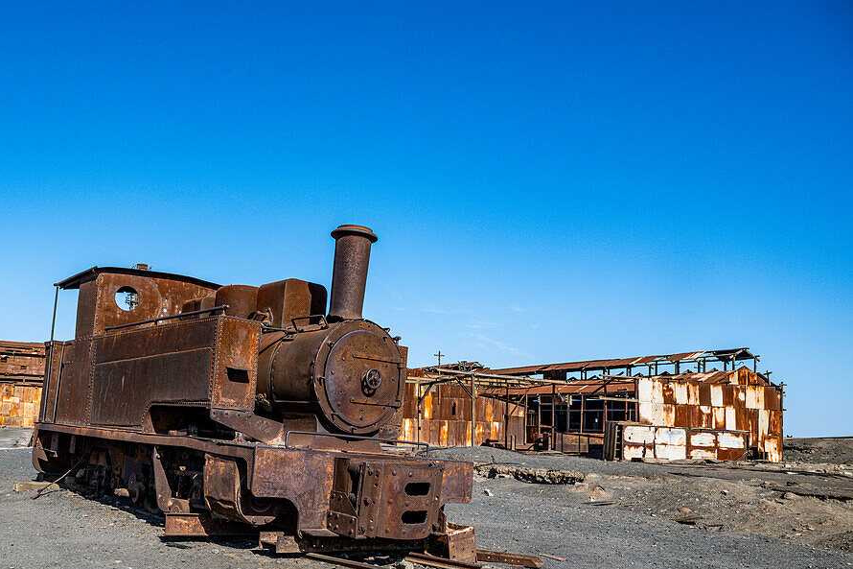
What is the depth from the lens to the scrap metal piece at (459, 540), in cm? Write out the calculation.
Opposite edges: (461, 525), (461, 561)
Physical size parallel to the image plane ~ 33.2 cm
Apparent size = 561 - 525 = 36 px
Focal length ~ 680 px
Distance = focal length * physical size / apparent size = 680 * 33.2 / 36 = 627.1 cm
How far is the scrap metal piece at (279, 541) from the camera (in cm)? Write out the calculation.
Opposite edges: (259, 542), (298, 543)
Physical size parallel to the image plane ~ 34.5 cm
Apparent size = sqrt((298 - 259)**2 + (543 - 542)**2) = 39 px
Distance = focal length * physical size / apparent size = 680 * 34.5 / 39 = 601.5 cm
